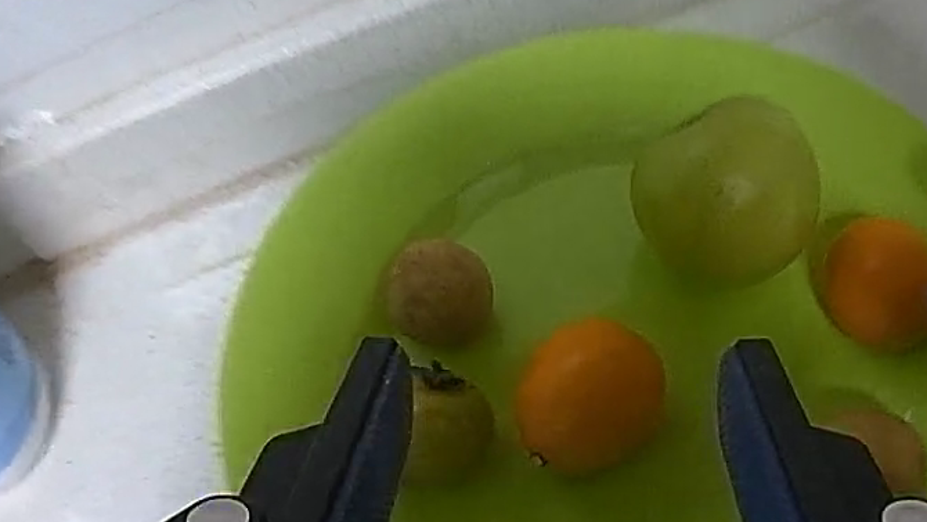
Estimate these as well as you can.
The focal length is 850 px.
> Is the small orange fruit at (592, 388) narrow enough for fingers limited to a 3 in opening?
A) No
B) Yes
B) Yes
> i want the yellow-green fruit at (454, 425) where the small orange fruit at (592, 388) is. how far left/right, up/down and forward/back in camera terms?
A) left by 1.2 in; up by 0.4 in; back by 0.0 in
B) right by 1.2 in; up by 0.4 in; back by 0.0 in
B) right by 1.2 in; up by 0.4 in; back by 0.0 in
